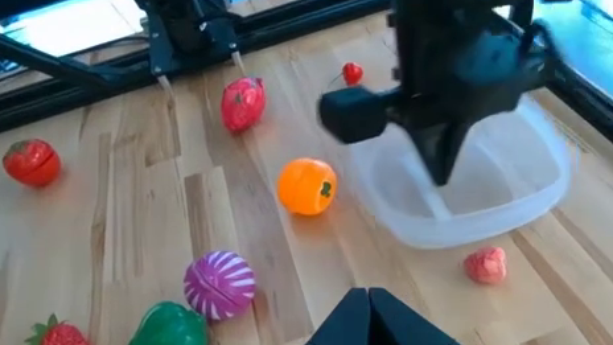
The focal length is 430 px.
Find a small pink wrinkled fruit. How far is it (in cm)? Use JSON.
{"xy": [485, 263], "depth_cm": 32.6}
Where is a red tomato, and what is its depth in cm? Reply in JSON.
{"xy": [29, 159], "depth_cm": 47.4}
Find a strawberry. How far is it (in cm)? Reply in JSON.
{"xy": [56, 344], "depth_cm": 33.6}
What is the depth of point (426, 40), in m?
0.305
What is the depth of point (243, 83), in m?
0.486
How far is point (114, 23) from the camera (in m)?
0.745
